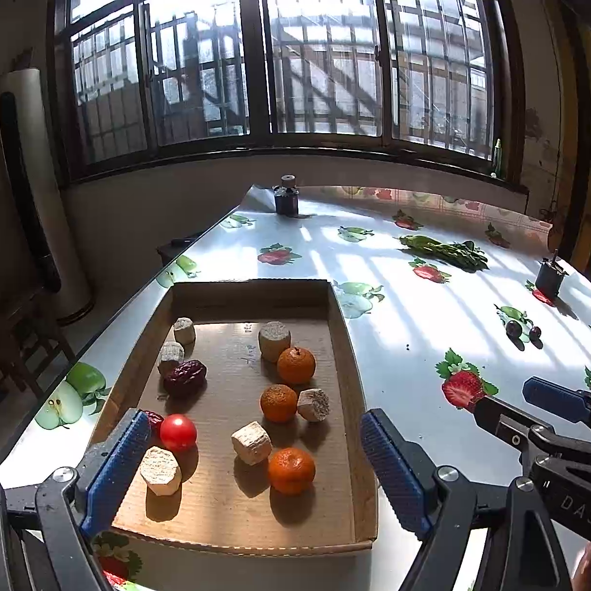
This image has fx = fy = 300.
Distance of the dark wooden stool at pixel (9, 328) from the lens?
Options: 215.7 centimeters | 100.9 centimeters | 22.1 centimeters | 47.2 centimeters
100.9 centimeters
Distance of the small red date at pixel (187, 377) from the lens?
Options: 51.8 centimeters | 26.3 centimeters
26.3 centimeters
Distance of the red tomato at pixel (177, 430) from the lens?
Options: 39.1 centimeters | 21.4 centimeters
21.4 centimeters
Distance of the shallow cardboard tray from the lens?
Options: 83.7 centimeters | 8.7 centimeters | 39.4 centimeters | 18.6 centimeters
18.6 centimeters
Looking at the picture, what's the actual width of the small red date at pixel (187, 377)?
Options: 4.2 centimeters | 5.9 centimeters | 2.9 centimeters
2.9 centimeters
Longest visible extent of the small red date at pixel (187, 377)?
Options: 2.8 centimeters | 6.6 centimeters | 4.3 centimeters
4.3 centimeters
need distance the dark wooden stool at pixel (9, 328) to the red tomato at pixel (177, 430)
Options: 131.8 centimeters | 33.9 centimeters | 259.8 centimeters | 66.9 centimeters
131.8 centimeters
